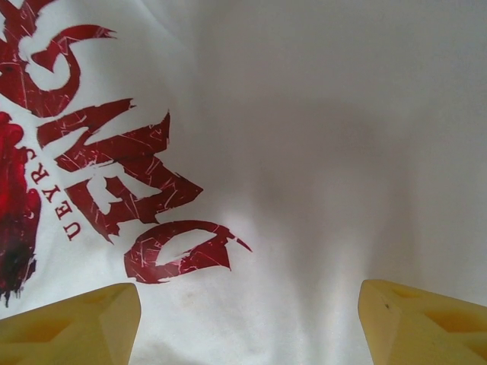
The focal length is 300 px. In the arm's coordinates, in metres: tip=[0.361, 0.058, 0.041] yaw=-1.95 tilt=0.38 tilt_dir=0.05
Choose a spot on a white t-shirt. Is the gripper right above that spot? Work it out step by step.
White t-shirt: at (246, 159)
Going straight down, the gripper lands at: (260, 262)
Offset right in the image ≈ -0.005 m
Offset up in the image ≈ 0.042 m
Image right, in the arm's axes = (cos(yaw), sin(yaw)) = (cos(-1.95), sin(-1.95)) = (-0.370, -0.929)
Image up, in the arm's axes = (-sin(yaw), cos(yaw)) = (0.929, -0.370)
Move = offset right * image right + offset up * image up = -0.005 * (-0.370, -0.929) + 0.042 * (0.929, -0.370) = (0.041, -0.011) m
Goal = tip + move = (0.361, 0.058) + (0.041, -0.011) = (0.402, 0.047) m
Distance to move = sqrt(0.041^2 + (-0.011)^2) = 0.042 m
Lined up (within 0.02 m)? 0.042 >= 0.02, so no
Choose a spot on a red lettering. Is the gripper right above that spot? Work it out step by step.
Red lettering: at (210, 254)
Going straight down, the gripper lands at: (260, 262)
Offset right in the image ≈ -0.022 m
Offset up in the image ≈ 0.003 m
Image right, in the arm's axes = (cos(yaw), sin(yaw)) = (cos(-1.95), sin(-1.95)) = (-0.370, -0.929)
Image up, in the arm's axes = (-sin(yaw), cos(yaw)) = (0.929, -0.370)
Move = offset right * image right + offset up * image up = -0.022 * (-0.370, -0.929) + 0.003 * (0.929, -0.370) = (0.011, 0.019) m
Goal = tip + move = (0.361, 0.058) + (0.011, 0.019) = (0.372, 0.077) m
Distance to move = sqrt(0.011^2 + 0.019^2) = 0.022 m
Lined up (within 0.02 m)? 0.022 >= 0.02, so no
